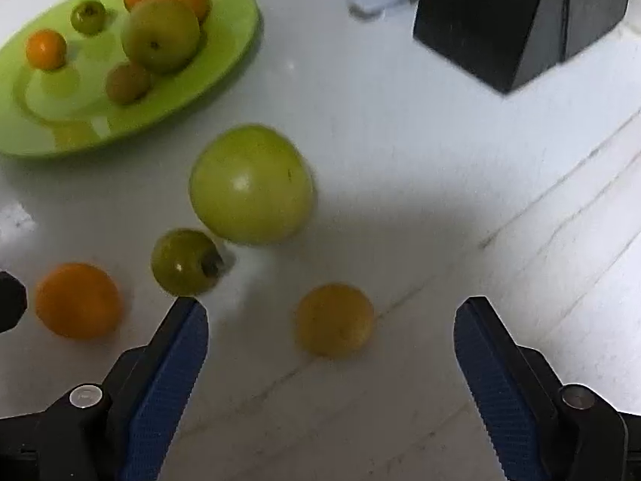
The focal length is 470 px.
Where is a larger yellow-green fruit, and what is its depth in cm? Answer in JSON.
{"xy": [250, 181], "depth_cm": 17.1}
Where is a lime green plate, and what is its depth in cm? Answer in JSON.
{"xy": [24, 113], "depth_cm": 26.0}
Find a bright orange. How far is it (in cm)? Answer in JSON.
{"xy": [79, 304], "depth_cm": 15.5}
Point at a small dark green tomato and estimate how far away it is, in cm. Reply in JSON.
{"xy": [188, 263], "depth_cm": 17.1}
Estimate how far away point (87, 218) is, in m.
0.21
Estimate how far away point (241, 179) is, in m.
0.17
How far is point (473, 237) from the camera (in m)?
0.20
